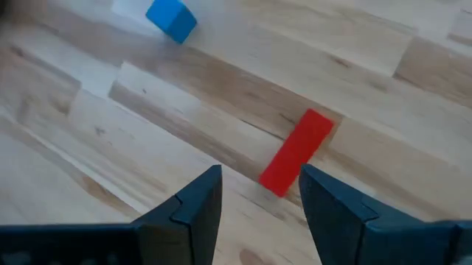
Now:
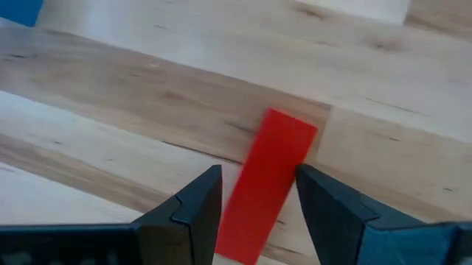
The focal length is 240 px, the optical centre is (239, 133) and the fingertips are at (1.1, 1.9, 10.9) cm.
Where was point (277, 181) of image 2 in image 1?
[302, 154]
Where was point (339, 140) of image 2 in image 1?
[345, 136]
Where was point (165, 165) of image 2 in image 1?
[239, 134]
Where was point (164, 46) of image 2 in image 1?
[252, 66]
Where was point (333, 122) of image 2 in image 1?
[343, 125]
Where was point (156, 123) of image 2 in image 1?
[239, 108]
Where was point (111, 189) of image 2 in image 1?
[203, 143]
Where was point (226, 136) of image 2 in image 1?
[278, 123]
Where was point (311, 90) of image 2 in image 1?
[333, 104]
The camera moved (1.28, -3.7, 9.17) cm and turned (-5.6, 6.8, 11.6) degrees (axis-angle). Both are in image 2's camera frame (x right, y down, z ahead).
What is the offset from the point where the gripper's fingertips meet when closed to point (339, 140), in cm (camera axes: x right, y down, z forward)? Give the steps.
Match in image 1: (345, 136)
Lens distortion: small
Corrected for the turn = (345, 136) rotated by (5.6, -6.8, -11.6) degrees = (310, 95)
Parallax in y = 95 - 140 = -45 px
Pixels from centre = 95 - 133 = -38 px
Depth = (focal length * move down - pixels from centre * move ahead) / parallax = (240 * (-3.7) - (-38) * 9.17) / (-45) = (-888 - (-348.46)) / (-45) = -539.54 / (-45) = 12.0 cm
Right of the camera = (x - centre x) * depth / focal length = (339 - 239) * 12.0 / 240 = 5.0 cm
Down from the camera = (y - centre y) * depth / focal length = (140 - 133) * 12.0 / 240 = 0.3 cm
Offset = (right, down, depth) - fingertips = (5.0, 0.3, 12.0) - (1.1, 1.9, 10.9) = (3.9, -1.6, 1.1) cm
Between the fingers? no
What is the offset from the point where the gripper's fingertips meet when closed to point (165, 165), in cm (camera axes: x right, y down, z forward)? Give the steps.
Match in image 1: (239, 134)
Lens distortion: small
Corrected for the turn = (239, 134) rotated by (5.6, -6.8, -11.6) degrees = (208, 113)
Parallax in y = 113 - 165 = -52 px
Pixels from centre = 113 - 133 = -20 px
Depth = (focal length * move down - pixels from centre * move ahead) / parallax = (240 * (-3.7) - (-20) * 9.17) / (-52) = (-888 - (-183.4)) / (-52) = -704.6 / (-52) = 13.6 cm
Right of the camera = (x - centre x) * depth / focal length = (165 - 239) * 13.6 / 240 = -4.2 cm
Down from the camera = (y - centre y) * depth / focal length = (165 - 133) * 13.6 / 240 = 1.8 cm
Offset = (right, down, depth) - fingertips = (-4.2, 1.8, 13.6) - (1.1, 1.9, 10.9) = (-5.3, -0.1, 2.7) cm
Between the fingers? no
